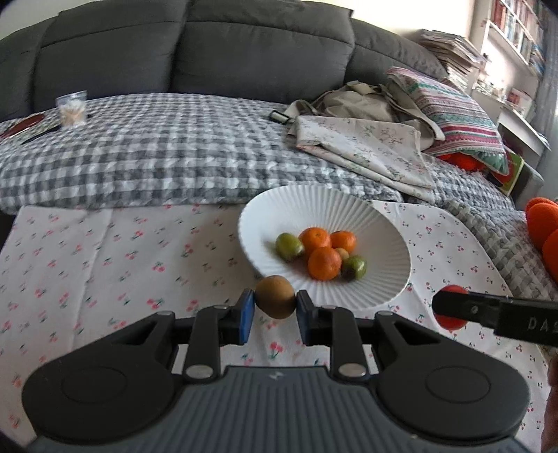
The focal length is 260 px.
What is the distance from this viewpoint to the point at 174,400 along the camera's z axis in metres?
0.049

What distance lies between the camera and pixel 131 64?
0.602 m

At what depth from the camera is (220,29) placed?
63.2 centimetres

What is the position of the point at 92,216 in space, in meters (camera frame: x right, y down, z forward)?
(-0.262, -0.025, 0.304)

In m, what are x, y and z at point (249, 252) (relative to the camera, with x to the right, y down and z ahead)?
(-0.025, 0.018, 0.258)

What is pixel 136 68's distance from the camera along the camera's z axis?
614mm

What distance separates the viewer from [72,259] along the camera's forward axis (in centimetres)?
24.8

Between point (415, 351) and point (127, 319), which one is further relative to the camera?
point (127, 319)

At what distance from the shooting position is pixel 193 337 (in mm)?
76

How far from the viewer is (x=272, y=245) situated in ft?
0.983

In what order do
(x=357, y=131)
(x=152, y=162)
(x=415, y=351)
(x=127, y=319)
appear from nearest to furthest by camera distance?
(x=415, y=351)
(x=127, y=319)
(x=152, y=162)
(x=357, y=131)

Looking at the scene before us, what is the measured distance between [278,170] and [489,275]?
394mm

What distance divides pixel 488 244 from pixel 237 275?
0.442 m

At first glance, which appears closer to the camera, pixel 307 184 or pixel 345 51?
pixel 307 184

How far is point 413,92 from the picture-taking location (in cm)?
58.8

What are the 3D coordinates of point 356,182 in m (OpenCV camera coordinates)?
(0.139, -0.090, 0.427)

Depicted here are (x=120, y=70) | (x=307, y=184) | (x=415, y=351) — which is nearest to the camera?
(x=415, y=351)

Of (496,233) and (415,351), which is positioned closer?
(415,351)

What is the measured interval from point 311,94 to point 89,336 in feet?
2.720

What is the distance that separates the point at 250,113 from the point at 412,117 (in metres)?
0.426

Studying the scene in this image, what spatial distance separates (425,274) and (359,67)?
792 mm

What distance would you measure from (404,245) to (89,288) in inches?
15.04

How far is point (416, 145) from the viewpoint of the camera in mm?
526
